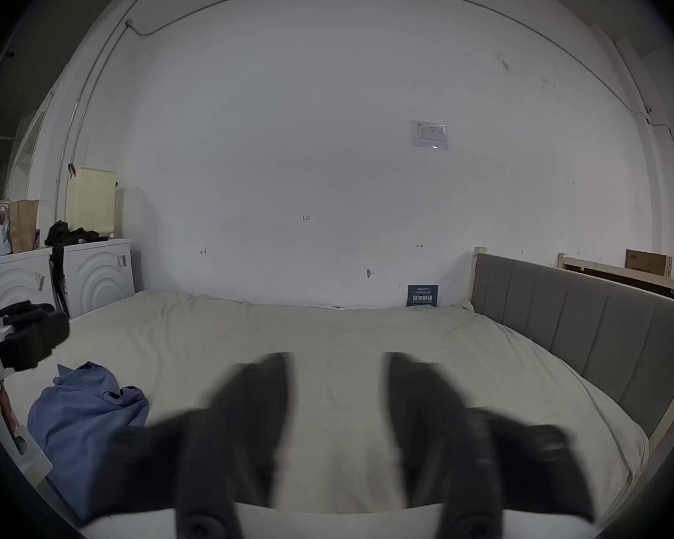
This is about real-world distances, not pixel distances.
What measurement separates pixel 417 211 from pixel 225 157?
113.8 centimetres

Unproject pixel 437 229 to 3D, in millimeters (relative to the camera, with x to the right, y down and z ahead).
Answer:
(543, -215, 1133)

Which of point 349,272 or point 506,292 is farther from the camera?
point 349,272

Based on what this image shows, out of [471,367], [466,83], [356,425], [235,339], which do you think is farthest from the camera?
[466,83]

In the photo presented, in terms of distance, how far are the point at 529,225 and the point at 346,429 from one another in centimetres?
152.5

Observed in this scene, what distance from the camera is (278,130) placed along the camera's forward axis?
42.51 inches

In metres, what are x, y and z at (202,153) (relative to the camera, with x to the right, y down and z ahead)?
(-0.840, -0.702, 1.114)

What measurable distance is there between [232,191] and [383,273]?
95.5 cm

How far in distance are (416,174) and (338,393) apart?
109.0 cm

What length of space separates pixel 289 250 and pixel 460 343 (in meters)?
0.918

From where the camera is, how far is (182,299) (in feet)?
3.495

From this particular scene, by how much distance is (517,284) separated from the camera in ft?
2.291

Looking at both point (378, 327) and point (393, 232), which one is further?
point (393, 232)

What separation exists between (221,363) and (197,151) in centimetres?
126.2

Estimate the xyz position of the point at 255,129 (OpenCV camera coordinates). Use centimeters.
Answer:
(-47.8, -79.9, 108.2)

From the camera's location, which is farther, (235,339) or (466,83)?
(466,83)

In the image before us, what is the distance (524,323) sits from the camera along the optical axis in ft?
2.043

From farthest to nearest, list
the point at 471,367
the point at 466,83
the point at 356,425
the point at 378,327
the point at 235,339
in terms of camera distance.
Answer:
the point at 466,83, the point at 378,327, the point at 235,339, the point at 471,367, the point at 356,425

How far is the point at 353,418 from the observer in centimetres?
41.9

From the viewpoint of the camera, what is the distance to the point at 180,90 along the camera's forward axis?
102.6 centimetres

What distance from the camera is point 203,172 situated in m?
1.134

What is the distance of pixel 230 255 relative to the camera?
47.43 inches

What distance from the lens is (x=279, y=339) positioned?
772 millimetres
